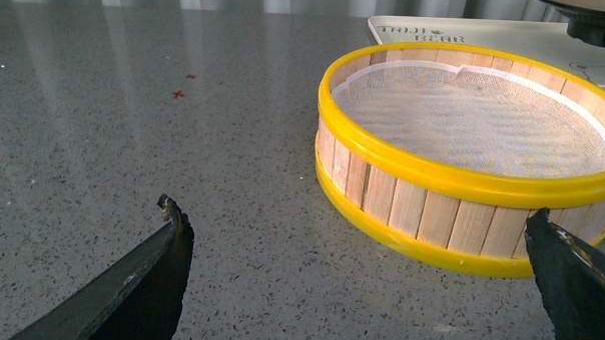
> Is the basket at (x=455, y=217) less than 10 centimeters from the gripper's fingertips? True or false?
False
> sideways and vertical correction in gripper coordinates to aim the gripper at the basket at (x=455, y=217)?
6.4 centimeters to the right, 7.2 centimeters down
